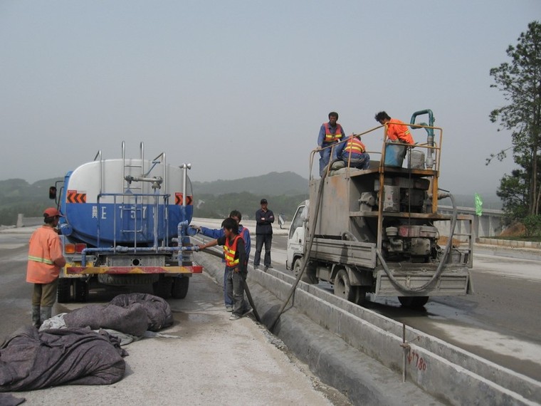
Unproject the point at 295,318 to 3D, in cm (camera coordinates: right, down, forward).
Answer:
(38, 172, 780)

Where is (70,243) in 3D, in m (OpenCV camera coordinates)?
(-3.57, 0.73, 9.33)

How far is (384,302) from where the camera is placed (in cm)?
1113

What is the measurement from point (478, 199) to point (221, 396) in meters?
31.3

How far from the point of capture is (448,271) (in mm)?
9008

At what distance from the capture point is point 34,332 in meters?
5.43

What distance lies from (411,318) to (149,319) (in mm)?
4788

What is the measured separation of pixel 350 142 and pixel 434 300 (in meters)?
4.24

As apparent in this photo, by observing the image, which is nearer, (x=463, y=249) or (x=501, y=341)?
(x=501, y=341)

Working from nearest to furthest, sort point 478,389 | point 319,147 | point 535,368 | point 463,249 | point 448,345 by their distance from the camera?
point 478,389
point 448,345
point 535,368
point 463,249
point 319,147

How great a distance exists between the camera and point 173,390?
5.06 m

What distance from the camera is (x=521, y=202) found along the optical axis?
121 ft

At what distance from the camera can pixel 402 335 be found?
5367mm

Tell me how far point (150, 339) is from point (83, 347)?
1859 mm

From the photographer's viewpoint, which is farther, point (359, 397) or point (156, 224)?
point (156, 224)

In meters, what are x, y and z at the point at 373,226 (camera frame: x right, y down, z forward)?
(1.89, 0.43, 9.61)

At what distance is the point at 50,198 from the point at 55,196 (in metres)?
0.12

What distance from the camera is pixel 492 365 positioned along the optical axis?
13.4ft

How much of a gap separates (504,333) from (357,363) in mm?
4126

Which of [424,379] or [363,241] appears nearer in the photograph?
[424,379]

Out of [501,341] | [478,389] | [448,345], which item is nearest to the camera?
[478,389]

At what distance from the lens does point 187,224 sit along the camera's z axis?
959 cm

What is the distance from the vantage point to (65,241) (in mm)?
9352
